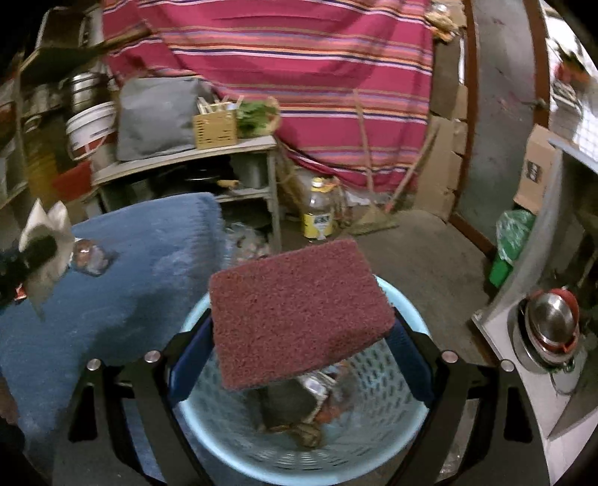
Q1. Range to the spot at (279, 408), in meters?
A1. 0.295 meters

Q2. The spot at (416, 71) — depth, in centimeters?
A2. 93.0 centimeters

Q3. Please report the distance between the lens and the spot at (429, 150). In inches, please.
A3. 49.3 inches

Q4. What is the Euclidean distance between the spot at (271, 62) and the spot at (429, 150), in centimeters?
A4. 109.9 centimeters

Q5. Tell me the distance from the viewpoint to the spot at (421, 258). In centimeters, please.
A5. 107.6 centimeters

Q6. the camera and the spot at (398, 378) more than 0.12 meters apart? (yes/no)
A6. yes

